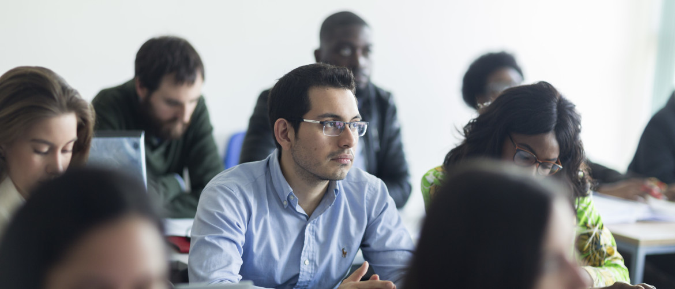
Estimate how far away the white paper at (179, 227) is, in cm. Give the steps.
Edges: (164, 225), (192, 225)
Actual span ≈ 6.6 cm
Span in pixels = 192 - 164 = 28 px
Focal length ≈ 1380 px
Depth = focal length * actual span / span in pixels = 1380 * 6.6 / 28 = 325.3 cm
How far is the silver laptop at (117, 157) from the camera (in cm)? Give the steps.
Edges: (87, 161), (146, 162)
Actual span ≈ 12.3 cm
Span in pixels = sqrt((146 - 87)^2 + (162 - 161)^2) = 59 px
Depth = focal length * actual span / span in pixels = 1380 * 12.3 / 59 = 287.7 cm
